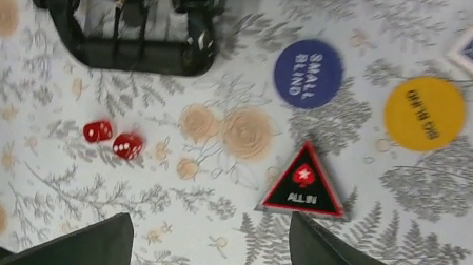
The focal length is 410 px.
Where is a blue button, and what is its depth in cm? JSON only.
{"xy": [309, 68], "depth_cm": 28.6}
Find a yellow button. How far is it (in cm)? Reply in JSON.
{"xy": [426, 106], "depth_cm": 26.3}
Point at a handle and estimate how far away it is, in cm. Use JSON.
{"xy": [188, 58], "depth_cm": 30.0}
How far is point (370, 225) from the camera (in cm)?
29.1
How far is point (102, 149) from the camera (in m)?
0.37
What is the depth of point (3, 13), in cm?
38.4
